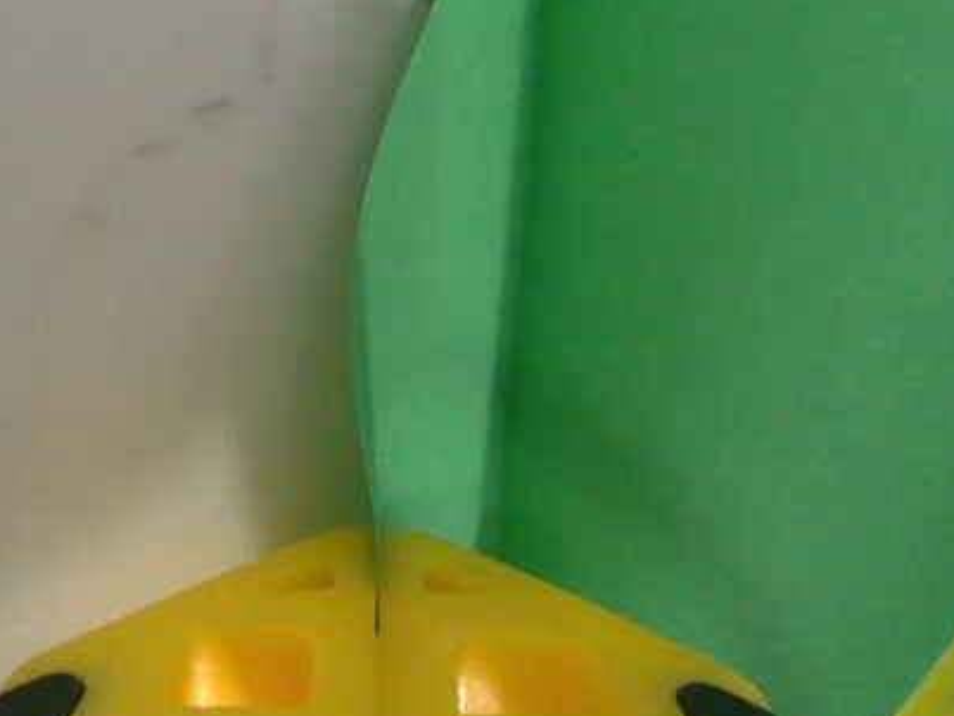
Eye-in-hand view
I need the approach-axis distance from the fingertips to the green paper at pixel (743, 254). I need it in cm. 1.4 centimetres or so.
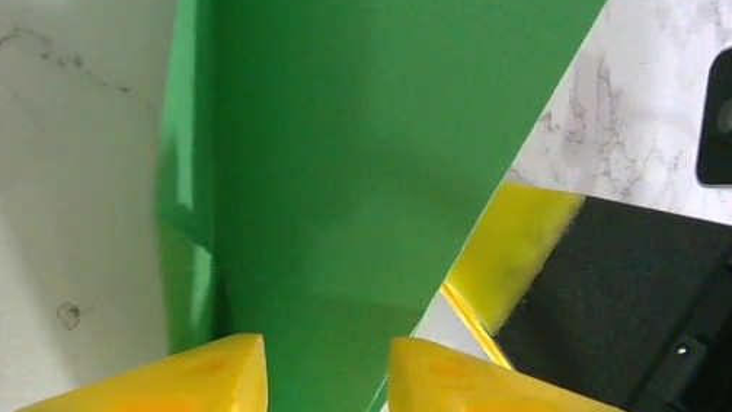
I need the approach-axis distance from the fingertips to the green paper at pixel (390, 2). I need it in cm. 2.7 centimetres or so.
